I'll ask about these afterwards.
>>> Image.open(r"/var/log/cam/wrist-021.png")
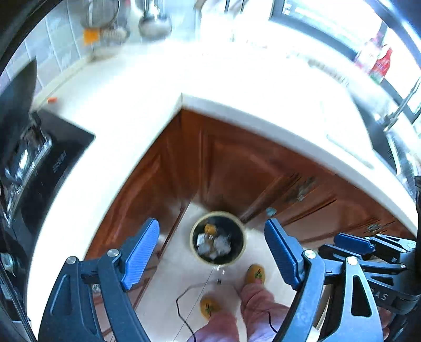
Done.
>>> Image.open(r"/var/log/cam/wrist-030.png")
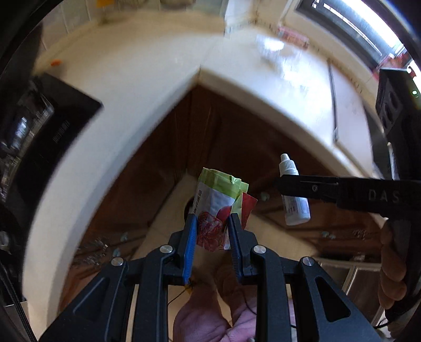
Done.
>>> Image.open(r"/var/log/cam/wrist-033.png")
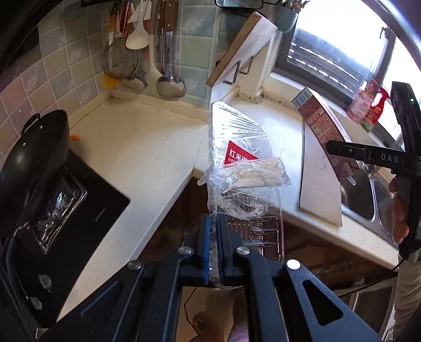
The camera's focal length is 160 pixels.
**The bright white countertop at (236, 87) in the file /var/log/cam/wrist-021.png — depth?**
~28.3 centimetres.

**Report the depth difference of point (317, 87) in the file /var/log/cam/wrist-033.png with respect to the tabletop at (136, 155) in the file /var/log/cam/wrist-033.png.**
~19.3 centimetres.

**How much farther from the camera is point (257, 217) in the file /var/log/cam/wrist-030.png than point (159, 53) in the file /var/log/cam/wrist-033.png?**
60.0 centimetres.

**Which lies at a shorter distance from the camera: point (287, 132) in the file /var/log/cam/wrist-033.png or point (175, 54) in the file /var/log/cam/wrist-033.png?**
Point (175, 54) in the file /var/log/cam/wrist-033.png.

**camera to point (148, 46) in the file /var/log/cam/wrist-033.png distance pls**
~32.2 centimetres.

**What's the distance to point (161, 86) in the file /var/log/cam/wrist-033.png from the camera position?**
~43.4 centimetres.

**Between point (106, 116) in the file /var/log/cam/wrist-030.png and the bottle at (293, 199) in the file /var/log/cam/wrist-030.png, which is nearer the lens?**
The bottle at (293, 199) in the file /var/log/cam/wrist-030.png.

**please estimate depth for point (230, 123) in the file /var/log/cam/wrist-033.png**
~20.2 centimetres.

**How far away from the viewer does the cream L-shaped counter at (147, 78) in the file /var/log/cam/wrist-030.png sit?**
~20.9 centimetres.

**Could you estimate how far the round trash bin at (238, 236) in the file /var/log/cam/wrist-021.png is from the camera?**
~71.1 centimetres.

